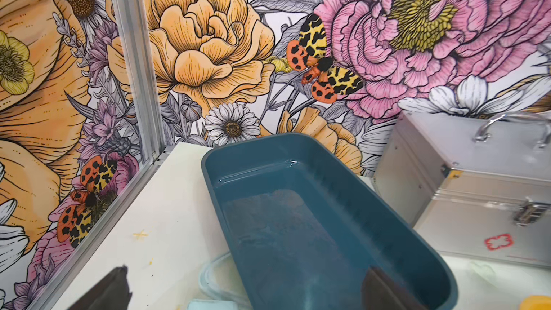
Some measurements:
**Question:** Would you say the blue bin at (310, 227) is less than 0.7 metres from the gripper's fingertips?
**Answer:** Yep

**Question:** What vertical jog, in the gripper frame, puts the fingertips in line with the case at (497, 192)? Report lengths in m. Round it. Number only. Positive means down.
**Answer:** +0.11

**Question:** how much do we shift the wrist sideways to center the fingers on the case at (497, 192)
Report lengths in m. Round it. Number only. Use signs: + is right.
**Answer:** +0.33

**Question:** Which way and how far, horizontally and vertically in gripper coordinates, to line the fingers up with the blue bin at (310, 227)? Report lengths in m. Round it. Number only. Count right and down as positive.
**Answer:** +0.11, +0.22

